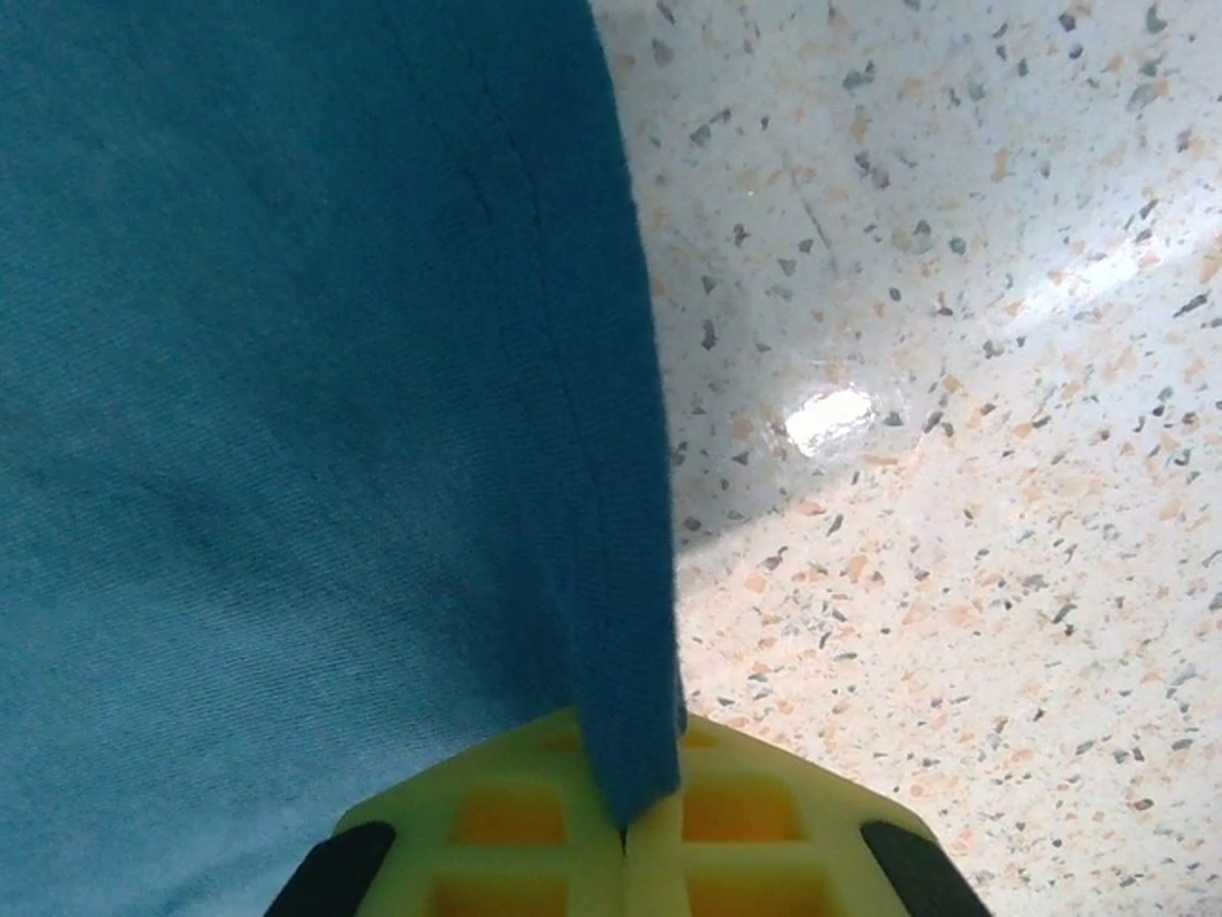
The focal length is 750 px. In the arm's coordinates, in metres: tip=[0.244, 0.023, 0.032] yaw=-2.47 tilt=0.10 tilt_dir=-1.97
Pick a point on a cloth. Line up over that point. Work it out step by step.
Cloth: pixel (337, 501)
Going straight down, the gripper lands at: (610, 636)
Offset right in the picture ≈ -0.036 m
Offset up in the picture ≈ 0.025 m
Picture right, in the arm's axes = (cos(yaw), sin(yaw)) = (cos(-2.47), sin(-2.47)) = (-0.783, -0.622)
Picture up, in the arm's axes = (-sin(yaw), cos(yaw)) = (0.622, -0.783)
Move = offset right * picture right + offset up * picture up = -0.036 * (-0.783, -0.622) + 0.025 * (0.622, -0.783) = (0.044, 0.003) m
New position = tip + move = (0.244, 0.023) + (0.044, 0.003) = (0.288, 0.026) m
Length of the move = sqrt(0.044^2 + 0.003^2) = 0.044 m
Already lined up (within 0.02 m)? 0.044 >= 0.02, so no
